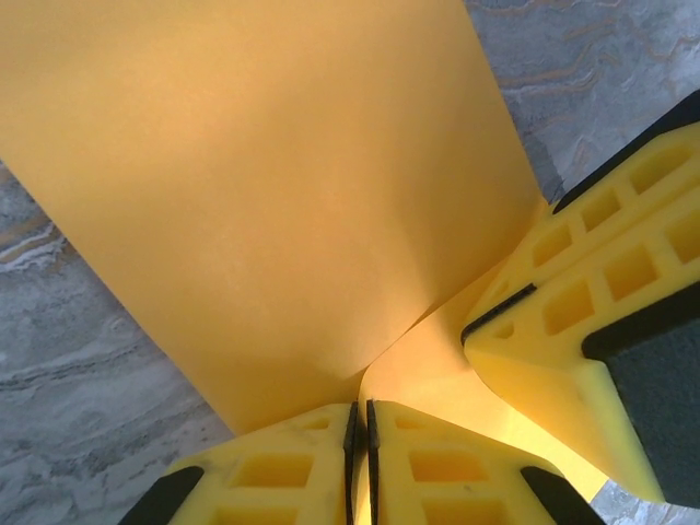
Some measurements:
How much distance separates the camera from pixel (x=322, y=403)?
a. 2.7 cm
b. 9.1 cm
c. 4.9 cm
b.
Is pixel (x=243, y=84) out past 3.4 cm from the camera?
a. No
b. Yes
b.
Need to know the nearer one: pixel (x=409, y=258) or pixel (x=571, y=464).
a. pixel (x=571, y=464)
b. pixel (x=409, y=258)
b.
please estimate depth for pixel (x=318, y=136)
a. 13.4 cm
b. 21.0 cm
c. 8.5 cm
c.
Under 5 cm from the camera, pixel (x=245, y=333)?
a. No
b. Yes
a.
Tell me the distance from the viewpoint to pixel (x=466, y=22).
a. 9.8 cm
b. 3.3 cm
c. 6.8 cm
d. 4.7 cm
a.
